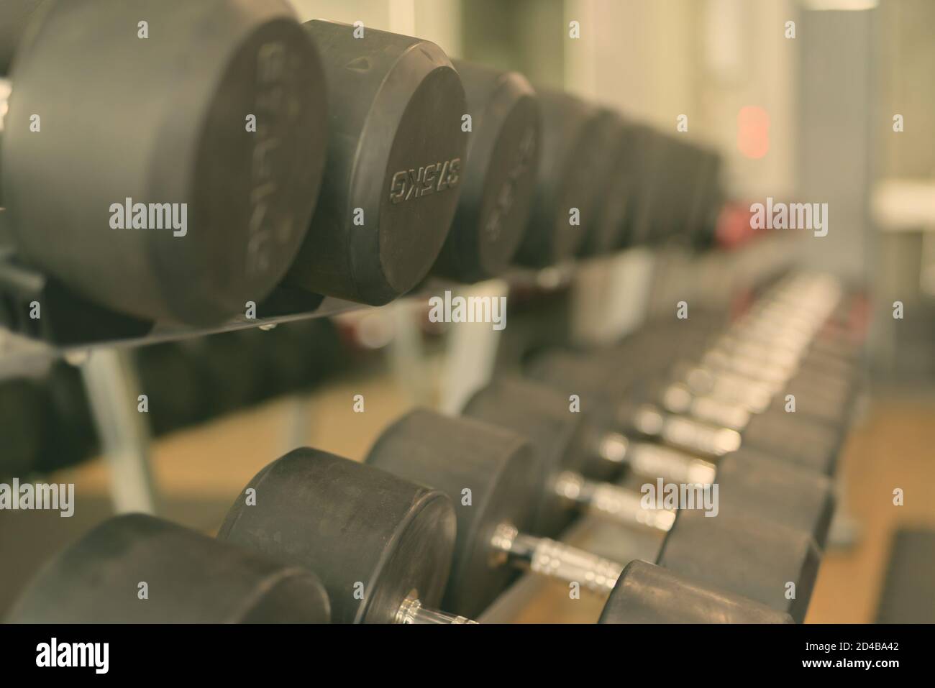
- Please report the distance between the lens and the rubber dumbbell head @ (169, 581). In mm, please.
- ~651 mm
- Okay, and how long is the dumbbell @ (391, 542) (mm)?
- ~313 mm
